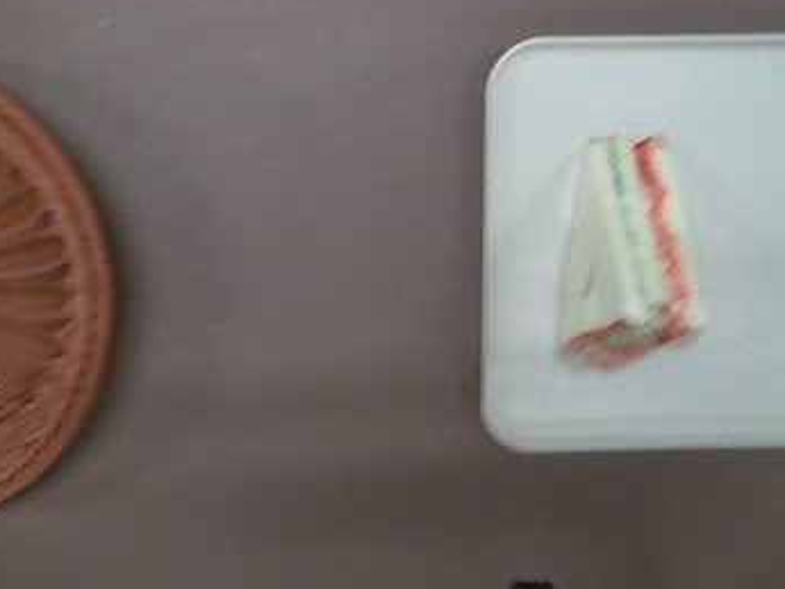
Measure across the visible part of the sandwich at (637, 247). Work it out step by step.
Physical size ≈ 7.7 cm
Edge pixels: (563, 261), (683, 239)
Apparent size = sqrt((683 - 563)^2 + (261 - 239)^2) = 122 px
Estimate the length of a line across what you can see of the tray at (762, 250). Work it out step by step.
Physical size ≈ 26.7 cm
Edge pixels: (759, 34), (765, 445)
Apparent size = sqrt((765 - 759)^2 + (445 - 34)^2) = 411 px
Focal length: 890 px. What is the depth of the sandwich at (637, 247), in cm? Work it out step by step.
Depth = focal length * physical size / apparent size = 890 * 7.7 / 122 = 56.2 cm
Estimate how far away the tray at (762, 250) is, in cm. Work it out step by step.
Depth = focal length * physical size / apparent size = 890 * 26.7 / 411 = 57.8 cm
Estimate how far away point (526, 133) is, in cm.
55.8
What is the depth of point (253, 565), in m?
0.61
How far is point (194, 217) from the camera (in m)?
0.57
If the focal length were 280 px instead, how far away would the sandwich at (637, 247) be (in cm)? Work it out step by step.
Depth = focal length * physical size / apparent size = 280 * 7.7 / 122 = 17.7 cm
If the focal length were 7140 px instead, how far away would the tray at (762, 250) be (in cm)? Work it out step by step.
Depth = focal length * physical size / apparent size = 7140 * 26.7 / 411 = 463.8 cm
